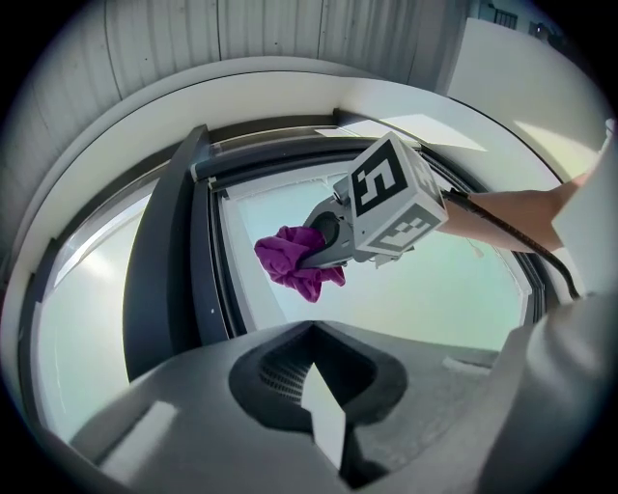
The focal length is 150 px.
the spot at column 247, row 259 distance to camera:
10 inches.
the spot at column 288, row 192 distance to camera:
14 inches.
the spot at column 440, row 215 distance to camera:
4 inches.
